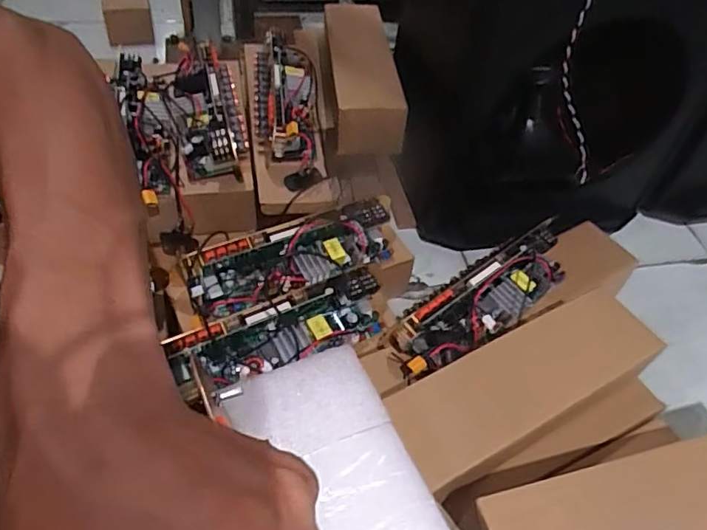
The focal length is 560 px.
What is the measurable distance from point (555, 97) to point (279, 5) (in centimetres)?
72.0

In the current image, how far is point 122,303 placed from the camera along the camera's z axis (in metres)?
0.201

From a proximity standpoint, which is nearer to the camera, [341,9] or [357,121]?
[357,121]

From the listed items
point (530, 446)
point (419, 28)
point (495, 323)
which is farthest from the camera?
point (419, 28)

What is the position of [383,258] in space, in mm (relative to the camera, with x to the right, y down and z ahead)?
(39, -8, 728)

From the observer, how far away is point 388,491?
29.6cm

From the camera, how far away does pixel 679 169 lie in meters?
0.869

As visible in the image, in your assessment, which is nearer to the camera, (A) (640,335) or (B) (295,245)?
(A) (640,335)

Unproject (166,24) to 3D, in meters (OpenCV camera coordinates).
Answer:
(-0.407, -0.523, 1.213)

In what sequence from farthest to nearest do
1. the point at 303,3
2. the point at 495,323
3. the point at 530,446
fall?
the point at 303,3 > the point at 495,323 > the point at 530,446

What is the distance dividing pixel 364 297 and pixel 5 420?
49.4cm

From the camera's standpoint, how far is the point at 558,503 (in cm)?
44.9

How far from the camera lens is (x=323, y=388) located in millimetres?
330

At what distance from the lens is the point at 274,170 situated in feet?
2.348

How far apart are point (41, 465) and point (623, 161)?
0.829m

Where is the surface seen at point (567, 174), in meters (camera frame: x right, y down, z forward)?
(0.310, -0.131, 0.825)

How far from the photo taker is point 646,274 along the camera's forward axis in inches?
32.84

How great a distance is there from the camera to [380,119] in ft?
2.434

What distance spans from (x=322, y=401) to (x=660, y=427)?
45.8cm

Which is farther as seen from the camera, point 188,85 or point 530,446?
point 188,85

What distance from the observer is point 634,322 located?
57.8 cm

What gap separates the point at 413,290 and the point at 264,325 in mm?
267

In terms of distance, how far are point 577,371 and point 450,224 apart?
14.62 inches
